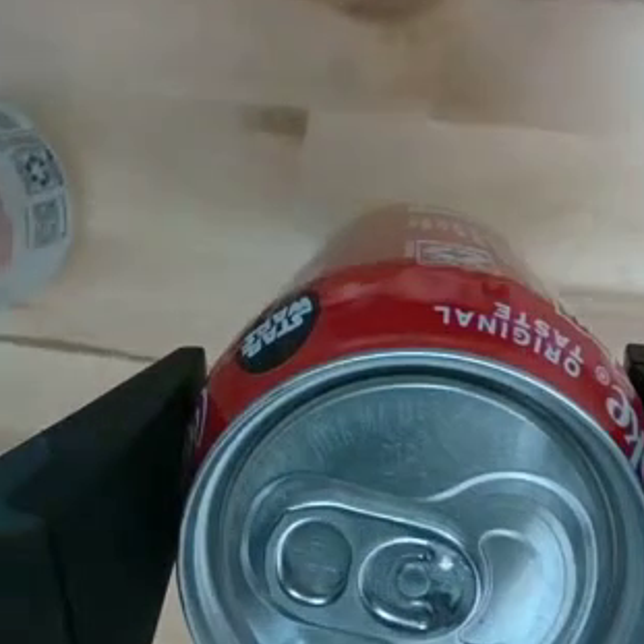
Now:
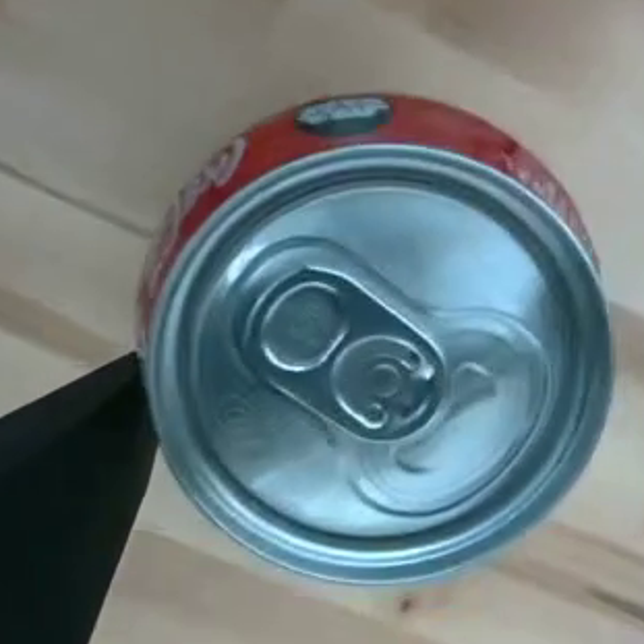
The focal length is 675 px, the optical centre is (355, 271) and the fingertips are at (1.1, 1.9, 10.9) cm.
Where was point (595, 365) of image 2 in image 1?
[627, 494]
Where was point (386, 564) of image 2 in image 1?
out of view
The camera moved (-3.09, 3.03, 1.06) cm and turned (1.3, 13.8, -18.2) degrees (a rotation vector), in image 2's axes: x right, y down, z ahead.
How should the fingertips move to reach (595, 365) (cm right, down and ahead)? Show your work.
In image 1: (627, 494)
Lens distortion: small
Without the rotation = (627, 494) rotated by (-1.3, -13.8, 18.2) degrees = (376, 545)
Disparity in x = 376 - 595 = -219 px
Pixels from centre = 376 - 355 = 21 px
Depth = (focal length * move right - pixels from centre * move ahead) / disparity = (675 * (-3.09) - 21 * 1.06) / (-219) = (-2085.75 - 22.26) / (-219) = -2108.01 / (-219) = 9.6 cm
Right of the camera = (x - centre x) * depth / focal length = (595 - 355) * 9.6 / 675 = 3.4 cm
Down from the camera = (y - centre y) * depth / focal length = (365 - 271) * 9.6 / 675 = 1.3 cm
From the fingertips = (right, down, depth) - fingertips = (3.4, 1.3, 9.6) - (1.1, 1.9, 10.9) = (2.3, -0.6, -1.3) cm
Is that point where the fingertips would close? maybe
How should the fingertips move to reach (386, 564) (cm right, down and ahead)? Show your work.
In image 1: out of view, so can't triangulate
Estimated depth ≈ 10.1 cm
Right of the camera = (x - centre x) * depth / focal length = (386 - 355) * 10.1 / 675 = 0.5 cm
Down from the camera = (y - centre y) * depth / focal length = (564 - 271) * 10.1 / 675 = 4.4 cm
From the fingertips = (right, down, depth) - fingertips = (0.5, 4.4, 10.1) - (1.1, 1.9, 10.9) = (-0.6, 2.5, -0.8) cm
Is that point where the fingertips would close? no
